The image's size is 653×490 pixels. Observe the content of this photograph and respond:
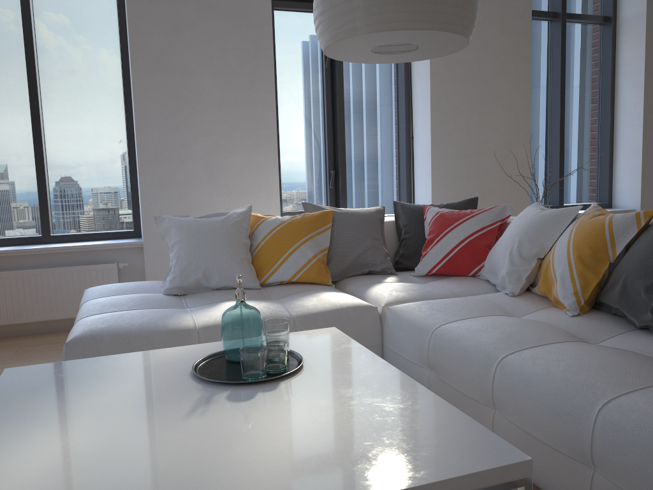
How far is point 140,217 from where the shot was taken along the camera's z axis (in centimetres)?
420

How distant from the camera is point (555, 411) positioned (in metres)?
1.56

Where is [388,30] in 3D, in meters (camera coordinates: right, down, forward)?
(0.20, -0.69, 1.84)

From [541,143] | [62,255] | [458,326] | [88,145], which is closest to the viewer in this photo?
[458,326]

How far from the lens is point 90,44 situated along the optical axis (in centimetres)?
415

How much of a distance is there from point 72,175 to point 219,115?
120 centimetres

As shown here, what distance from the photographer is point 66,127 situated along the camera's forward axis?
13.6ft

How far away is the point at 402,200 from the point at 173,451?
4117 mm

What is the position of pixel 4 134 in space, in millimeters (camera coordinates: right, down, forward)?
(-2289, -783, 4024)

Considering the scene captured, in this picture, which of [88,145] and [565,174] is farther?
[565,174]

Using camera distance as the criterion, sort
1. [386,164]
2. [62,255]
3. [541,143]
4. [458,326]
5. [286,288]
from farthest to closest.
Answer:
[541,143]
[386,164]
[62,255]
[286,288]
[458,326]

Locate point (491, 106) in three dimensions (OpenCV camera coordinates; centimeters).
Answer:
(140, -117, 481)

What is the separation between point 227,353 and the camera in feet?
5.65

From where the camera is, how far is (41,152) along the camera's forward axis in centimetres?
400

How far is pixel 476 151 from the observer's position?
4.80 metres

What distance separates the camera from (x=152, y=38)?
12.6 feet

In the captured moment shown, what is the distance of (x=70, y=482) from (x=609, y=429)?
1.22m

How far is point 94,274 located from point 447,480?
3.43m

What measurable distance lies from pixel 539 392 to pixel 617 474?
303 millimetres

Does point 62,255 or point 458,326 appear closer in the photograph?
point 458,326

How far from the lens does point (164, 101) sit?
3.92 meters

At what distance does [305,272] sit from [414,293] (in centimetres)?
61
